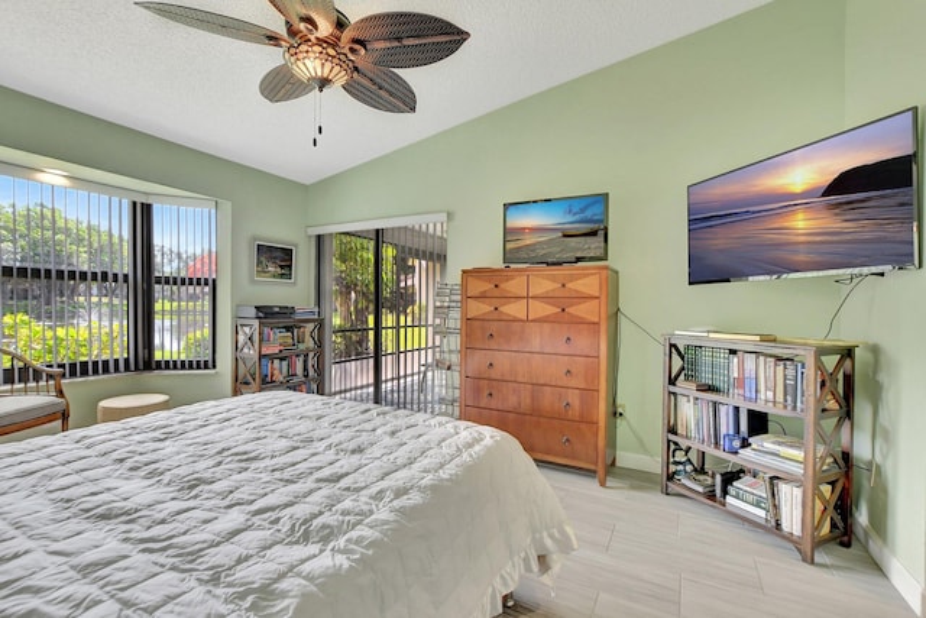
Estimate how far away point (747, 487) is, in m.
2.203
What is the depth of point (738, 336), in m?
2.179
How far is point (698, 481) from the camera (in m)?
2.453
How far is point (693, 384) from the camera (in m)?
2.471
